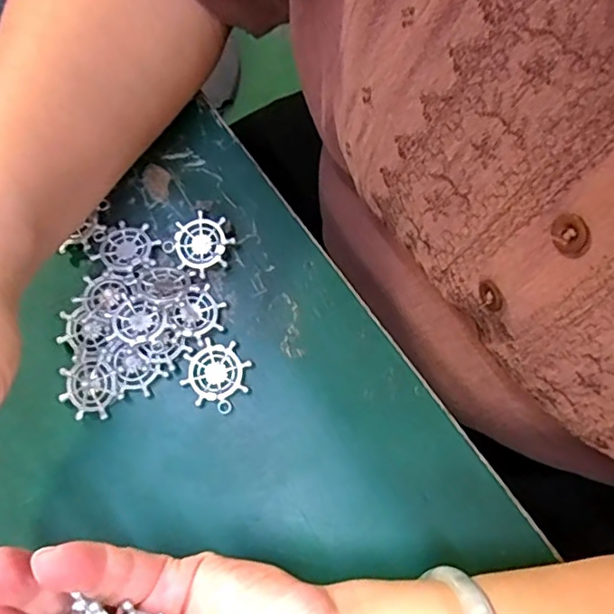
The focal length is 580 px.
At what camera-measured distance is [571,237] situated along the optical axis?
0.193 metres

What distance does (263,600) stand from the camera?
19.5 centimetres

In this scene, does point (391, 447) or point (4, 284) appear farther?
point (391, 447)

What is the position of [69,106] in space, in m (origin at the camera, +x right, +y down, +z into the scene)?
(-0.098, -0.083, 0.241)

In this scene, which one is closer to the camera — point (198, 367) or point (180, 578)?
point (180, 578)

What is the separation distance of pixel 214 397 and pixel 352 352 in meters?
0.069

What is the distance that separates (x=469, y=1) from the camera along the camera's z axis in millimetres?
186

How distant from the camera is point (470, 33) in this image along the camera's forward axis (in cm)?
19.0

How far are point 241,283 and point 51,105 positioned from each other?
114 millimetres

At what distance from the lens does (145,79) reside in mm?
266

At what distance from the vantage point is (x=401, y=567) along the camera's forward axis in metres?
0.257

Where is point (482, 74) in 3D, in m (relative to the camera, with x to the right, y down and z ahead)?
(0.058, -0.077, 0.193)

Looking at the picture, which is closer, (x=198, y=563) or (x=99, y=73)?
(x=198, y=563)

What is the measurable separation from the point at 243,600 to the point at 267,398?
0.099m

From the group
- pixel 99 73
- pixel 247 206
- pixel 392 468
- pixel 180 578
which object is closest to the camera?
pixel 180 578

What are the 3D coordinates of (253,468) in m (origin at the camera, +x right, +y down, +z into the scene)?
(-0.025, 0.075, 0.271)

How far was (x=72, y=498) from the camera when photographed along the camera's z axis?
267 mm

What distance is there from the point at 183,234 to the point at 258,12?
124 mm

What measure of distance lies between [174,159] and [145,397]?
12.6cm

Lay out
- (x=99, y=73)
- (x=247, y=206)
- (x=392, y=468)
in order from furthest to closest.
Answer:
(x=247, y=206)
(x=392, y=468)
(x=99, y=73)

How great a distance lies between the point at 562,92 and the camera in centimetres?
18.2

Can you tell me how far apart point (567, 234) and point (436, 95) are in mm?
66

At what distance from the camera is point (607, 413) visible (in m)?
0.207
